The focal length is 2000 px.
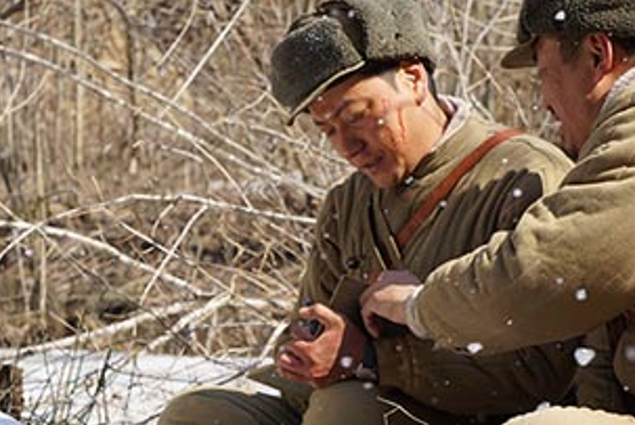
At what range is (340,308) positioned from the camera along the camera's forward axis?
14.1 feet

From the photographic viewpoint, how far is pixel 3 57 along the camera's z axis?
8.37 metres

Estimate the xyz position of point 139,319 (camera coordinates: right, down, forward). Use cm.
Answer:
(-59, 35, 667)

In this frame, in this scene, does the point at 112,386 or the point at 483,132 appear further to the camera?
the point at 112,386

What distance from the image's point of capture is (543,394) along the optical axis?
425cm

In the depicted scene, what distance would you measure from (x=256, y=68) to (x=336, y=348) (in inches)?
169

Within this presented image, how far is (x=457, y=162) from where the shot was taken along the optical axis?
434 centimetres

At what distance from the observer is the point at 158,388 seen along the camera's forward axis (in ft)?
20.5

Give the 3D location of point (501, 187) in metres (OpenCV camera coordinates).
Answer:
(0.39, -0.05, 4.23)

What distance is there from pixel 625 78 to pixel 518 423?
719mm

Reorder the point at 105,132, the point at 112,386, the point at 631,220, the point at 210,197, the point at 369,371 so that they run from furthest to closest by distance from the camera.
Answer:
1. the point at 105,132
2. the point at 210,197
3. the point at 112,386
4. the point at 369,371
5. the point at 631,220

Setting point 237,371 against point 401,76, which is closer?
point 401,76

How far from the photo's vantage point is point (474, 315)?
12.1 ft

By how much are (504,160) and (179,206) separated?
3550 millimetres

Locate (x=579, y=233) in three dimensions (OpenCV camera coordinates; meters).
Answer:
(0.46, 0.04, 3.53)

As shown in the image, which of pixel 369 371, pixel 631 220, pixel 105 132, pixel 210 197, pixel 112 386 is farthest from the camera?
pixel 105 132

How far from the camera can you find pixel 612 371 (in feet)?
12.8

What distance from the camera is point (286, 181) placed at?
6.83 meters

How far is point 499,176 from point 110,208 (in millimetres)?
3587

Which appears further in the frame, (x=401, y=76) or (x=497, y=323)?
(x=401, y=76)

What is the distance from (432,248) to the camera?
429 centimetres

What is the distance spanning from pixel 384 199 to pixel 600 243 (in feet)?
3.37

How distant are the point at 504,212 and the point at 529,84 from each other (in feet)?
15.1
